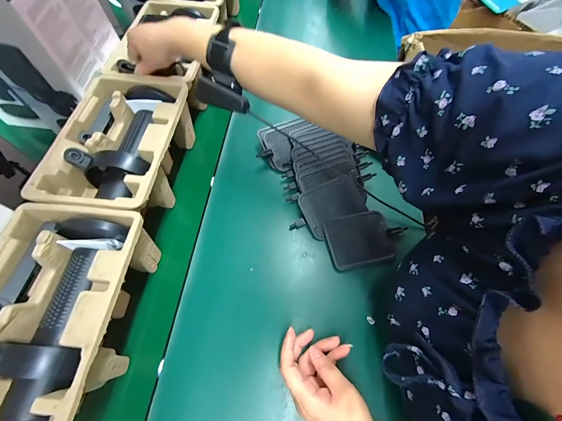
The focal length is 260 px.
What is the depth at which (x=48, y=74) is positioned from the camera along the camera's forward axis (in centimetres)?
36.8

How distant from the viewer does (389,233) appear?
398 mm

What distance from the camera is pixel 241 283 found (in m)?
0.44

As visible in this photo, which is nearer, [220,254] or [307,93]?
[307,93]

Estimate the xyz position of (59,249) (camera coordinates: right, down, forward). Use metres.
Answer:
(-0.256, 0.045, 0.303)

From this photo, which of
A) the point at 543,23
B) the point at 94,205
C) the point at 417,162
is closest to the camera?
the point at 417,162

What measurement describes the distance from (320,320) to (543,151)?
0.35 metres

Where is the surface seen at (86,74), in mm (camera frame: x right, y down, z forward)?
(-298, -208, 402)

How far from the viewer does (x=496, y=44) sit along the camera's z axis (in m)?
0.58

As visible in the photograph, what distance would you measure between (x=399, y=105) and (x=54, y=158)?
1.363 ft

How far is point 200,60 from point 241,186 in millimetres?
205

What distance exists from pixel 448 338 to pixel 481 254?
73mm

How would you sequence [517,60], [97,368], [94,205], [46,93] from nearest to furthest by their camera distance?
[517,60], [97,368], [94,205], [46,93]

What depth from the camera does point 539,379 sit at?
0.16 meters

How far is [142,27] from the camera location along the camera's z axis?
358mm

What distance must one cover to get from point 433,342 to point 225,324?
0.29 metres

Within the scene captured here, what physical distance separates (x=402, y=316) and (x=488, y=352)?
0.265 ft

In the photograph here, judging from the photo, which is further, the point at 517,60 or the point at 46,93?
the point at 46,93

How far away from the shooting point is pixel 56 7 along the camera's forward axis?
1.125ft

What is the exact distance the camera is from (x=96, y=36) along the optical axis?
0.41m

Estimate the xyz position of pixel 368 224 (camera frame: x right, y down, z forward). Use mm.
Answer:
(136, 21, 406)

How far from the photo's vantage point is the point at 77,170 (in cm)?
36.2

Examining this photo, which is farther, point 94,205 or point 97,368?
point 94,205
